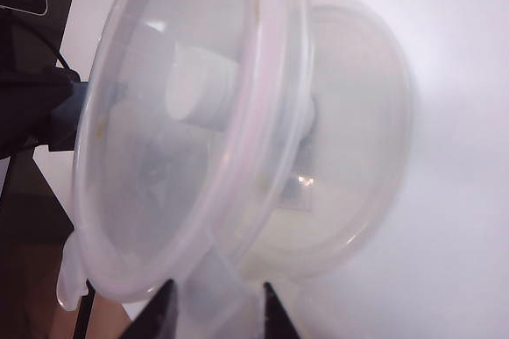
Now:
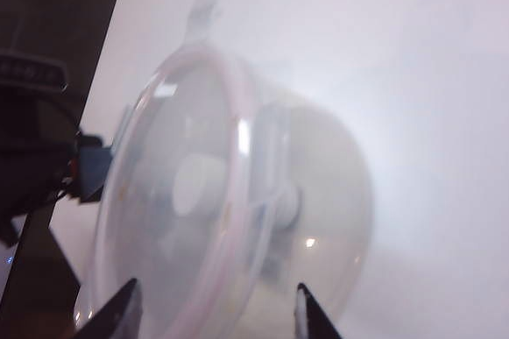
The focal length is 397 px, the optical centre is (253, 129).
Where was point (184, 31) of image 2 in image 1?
out of view
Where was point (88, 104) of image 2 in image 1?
[67, 30]
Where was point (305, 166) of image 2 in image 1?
[324, 72]
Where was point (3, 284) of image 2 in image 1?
out of view
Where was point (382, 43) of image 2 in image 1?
out of view
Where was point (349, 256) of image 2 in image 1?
[381, 171]
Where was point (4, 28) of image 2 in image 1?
out of view
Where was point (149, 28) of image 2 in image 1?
out of view
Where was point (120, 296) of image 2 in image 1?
on the gripper
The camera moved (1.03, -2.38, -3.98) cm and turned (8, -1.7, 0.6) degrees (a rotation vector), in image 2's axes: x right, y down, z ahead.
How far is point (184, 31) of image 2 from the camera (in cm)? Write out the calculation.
In image 1: out of view, so can't triangulate
Depth by eye ≈ 46.7 cm
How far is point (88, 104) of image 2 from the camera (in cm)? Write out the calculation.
In image 1: (67, 30)
Lens distortion: small
Corrected for the turn = (67, 30) rotated by (-8, 1.7, -0.6) degrees = (85, 90)
Parallax in y = 90 - 104 = -14 px
Pixels from centre = 90 - 129 = -39 px
Depth = (focal length * move down - pixels from centre * move ahead) / parallax = (397 * (-2.38) - (-39) * (-3.98)) / (-14) = (-944.86 - 155.22) / (-14) = -1100.08 / (-14) = 78.6 cm
